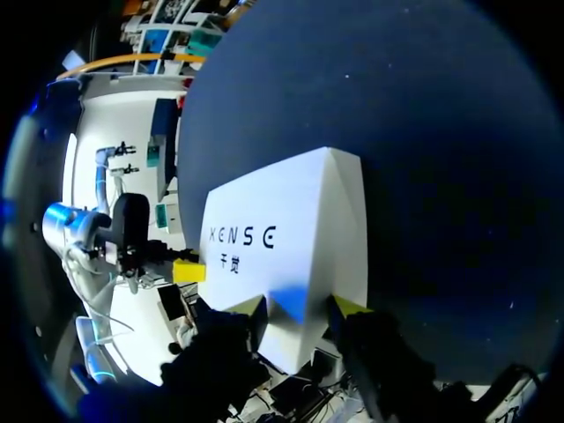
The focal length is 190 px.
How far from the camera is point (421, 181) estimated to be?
0.100m

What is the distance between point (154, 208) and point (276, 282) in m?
3.118

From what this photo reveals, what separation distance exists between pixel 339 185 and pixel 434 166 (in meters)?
0.069

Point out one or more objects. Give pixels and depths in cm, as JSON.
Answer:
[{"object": "box", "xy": [291, 229], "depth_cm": 10.6}]

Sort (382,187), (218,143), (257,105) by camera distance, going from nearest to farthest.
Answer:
(382,187), (257,105), (218,143)

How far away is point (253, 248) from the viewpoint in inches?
5.08

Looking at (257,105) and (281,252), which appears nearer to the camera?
(281,252)

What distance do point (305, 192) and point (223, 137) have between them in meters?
0.268

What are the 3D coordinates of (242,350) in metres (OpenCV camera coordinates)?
(-0.020, 0.048, 0.058)

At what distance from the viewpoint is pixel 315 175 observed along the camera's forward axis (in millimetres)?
101

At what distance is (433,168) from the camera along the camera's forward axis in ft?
0.304

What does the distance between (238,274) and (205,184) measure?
0.997ft

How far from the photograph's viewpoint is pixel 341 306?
0.291 feet

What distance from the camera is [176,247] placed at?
2.594 meters

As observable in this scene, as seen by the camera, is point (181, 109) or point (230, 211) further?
point (181, 109)

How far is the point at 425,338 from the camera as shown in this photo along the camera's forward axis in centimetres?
10.4

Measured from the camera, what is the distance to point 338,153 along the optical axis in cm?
10.5

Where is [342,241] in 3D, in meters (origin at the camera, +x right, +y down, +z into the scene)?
(0.028, 0.009, 0.107)
